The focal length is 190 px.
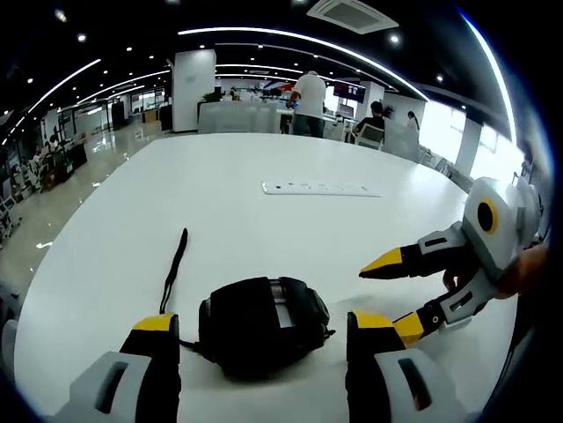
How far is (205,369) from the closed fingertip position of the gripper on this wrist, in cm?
9.1

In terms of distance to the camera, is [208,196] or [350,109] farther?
[350,109]

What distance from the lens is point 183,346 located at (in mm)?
129

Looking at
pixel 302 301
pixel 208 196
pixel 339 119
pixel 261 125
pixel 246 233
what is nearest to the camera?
pixel 302 301

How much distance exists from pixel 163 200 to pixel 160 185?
7.1 centimetres

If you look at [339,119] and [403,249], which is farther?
[339,119]

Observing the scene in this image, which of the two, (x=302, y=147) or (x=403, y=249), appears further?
(x=302, y=147)

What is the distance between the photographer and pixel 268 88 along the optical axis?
491.0 cm

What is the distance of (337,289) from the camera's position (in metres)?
0.199

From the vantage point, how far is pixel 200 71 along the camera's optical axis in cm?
340.2

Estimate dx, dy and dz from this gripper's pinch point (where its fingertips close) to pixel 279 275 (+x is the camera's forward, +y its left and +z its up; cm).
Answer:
(9.3, -0.5, -0.1)

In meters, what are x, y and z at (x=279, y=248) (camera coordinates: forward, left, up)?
(0.243, -0.009, -0.033)

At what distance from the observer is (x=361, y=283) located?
0.207m

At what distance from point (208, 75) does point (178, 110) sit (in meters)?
1.241

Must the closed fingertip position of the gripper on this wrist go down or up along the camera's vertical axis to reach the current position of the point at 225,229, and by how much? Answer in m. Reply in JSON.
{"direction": "up", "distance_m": 0.050}

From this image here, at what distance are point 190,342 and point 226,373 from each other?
0.143ft

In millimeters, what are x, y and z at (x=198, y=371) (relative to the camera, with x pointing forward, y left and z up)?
(113, 63, -127)

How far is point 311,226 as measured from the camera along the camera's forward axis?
0.288 meters

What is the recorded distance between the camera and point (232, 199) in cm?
32.5

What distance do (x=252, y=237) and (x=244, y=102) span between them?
0.974m

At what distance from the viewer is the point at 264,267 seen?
21.6 centimetres

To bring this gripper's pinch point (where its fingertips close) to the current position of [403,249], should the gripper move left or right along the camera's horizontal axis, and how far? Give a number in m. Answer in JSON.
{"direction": "right", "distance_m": 0.133}

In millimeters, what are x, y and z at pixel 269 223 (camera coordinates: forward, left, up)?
(282, 4, 0)

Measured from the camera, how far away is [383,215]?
343 millimetres

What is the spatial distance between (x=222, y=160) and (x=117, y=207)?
0.299 m

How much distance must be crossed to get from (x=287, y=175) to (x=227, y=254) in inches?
10.64

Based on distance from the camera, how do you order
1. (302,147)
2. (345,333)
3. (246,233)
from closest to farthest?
(345,333) → (246,233) → (302,147)
